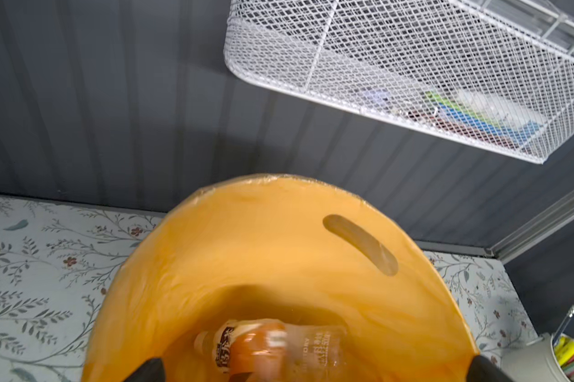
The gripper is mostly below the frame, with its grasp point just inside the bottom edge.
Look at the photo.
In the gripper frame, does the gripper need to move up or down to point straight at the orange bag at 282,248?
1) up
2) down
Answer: 2
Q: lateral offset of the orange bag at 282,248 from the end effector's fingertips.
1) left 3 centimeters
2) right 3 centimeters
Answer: 1
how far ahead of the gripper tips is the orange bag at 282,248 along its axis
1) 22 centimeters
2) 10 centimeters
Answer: 1
